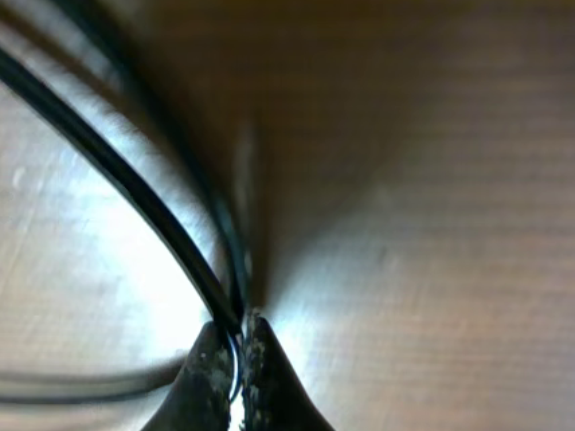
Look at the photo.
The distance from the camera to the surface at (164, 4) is 5.9 centimetres.
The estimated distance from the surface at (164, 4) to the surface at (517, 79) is 5.2 centimetres.
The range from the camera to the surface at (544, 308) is 9.8 centimetres.
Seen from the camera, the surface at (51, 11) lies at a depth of 5.8 centimetres.
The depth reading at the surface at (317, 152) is 7.4 centimetres.
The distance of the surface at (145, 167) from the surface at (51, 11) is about 2.8 centimetres.
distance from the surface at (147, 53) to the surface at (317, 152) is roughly 3.1 centimetres
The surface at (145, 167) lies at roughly 7.4 centimetres from the camera.
